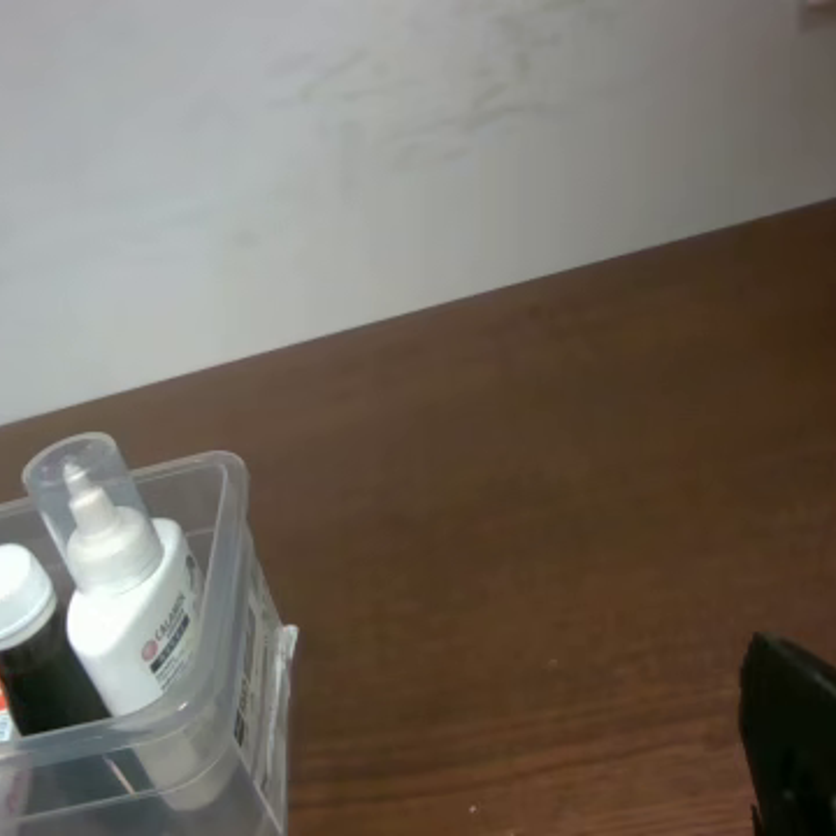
- distance from fingertips to the white bottle seen at (x=128, y=609) (centimetres): 16
